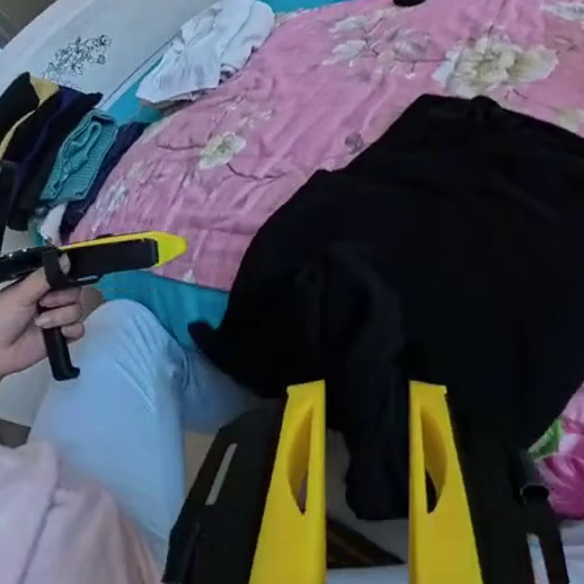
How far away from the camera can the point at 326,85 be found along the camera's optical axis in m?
0.56

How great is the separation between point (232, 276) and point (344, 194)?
15.3cm

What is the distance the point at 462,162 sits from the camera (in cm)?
33.1

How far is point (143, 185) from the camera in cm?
68.7

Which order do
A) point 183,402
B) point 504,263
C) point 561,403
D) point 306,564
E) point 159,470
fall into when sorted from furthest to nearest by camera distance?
1. point 183,402
2. point 159,470
3. point 504,263
4. point 561,403
5. point 306,564

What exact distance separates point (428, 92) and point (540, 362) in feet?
1.30

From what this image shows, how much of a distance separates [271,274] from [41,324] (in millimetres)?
240

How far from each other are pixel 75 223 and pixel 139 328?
471mm

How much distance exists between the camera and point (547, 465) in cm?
20.6

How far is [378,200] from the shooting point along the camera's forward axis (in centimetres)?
36.1

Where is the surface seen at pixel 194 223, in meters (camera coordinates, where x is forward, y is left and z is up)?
(0.523, 0.137, 0.098)

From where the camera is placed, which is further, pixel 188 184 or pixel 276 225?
pixel 188 184

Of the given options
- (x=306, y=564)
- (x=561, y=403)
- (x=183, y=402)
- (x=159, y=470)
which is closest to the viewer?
(x=306, y=564)

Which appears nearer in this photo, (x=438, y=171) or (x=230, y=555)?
(x=230, y=555)

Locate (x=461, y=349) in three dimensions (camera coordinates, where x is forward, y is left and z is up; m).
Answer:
(0.251, -0.125, -0.039)

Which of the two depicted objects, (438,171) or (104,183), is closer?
(438,171)

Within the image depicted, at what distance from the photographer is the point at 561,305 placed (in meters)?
0.22

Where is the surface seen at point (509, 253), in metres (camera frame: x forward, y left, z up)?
(0.263, -0.170, 0.038)

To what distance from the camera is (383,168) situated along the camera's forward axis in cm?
38.1

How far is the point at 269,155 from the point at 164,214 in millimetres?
191

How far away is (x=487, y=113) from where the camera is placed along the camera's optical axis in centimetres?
34.5

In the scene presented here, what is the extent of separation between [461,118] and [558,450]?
341 mm

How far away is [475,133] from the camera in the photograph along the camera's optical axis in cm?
34.2
